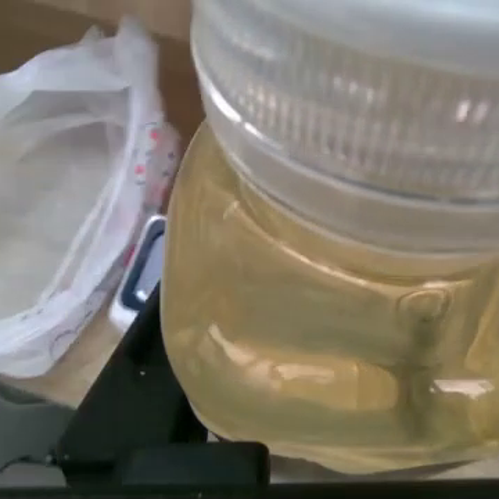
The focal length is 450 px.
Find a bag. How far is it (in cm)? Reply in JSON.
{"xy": [3, 186], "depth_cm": 51.5}
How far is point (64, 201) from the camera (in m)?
0.514
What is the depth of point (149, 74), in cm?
47.4
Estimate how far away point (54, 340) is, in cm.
42.0
